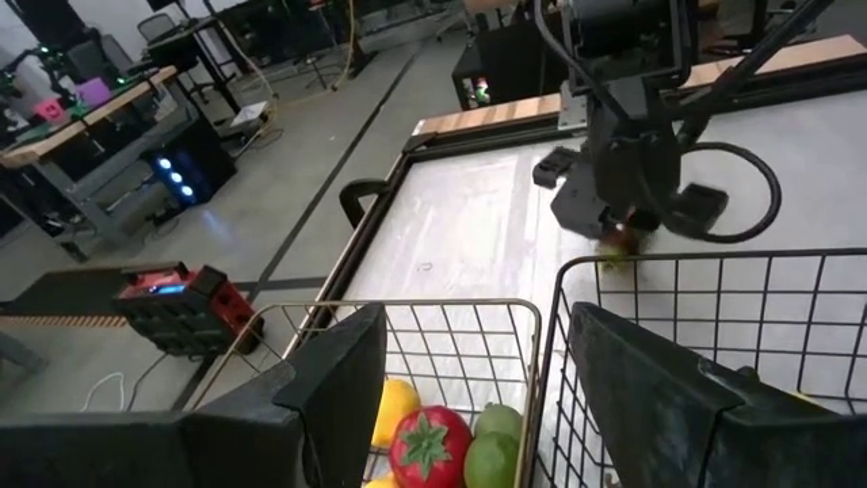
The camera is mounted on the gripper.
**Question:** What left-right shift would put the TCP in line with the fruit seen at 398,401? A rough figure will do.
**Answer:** I'd say 5 centimetres left.

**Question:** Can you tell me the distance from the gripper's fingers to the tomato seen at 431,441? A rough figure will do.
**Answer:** The tomato seen at 431,441 is 26 centimetres away.

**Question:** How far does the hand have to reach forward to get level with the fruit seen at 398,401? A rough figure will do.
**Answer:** 23 centimetres more.

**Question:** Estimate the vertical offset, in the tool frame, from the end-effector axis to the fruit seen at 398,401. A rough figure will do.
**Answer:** Shift 21 centimetres down.

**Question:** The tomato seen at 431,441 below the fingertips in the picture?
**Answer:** Yes.

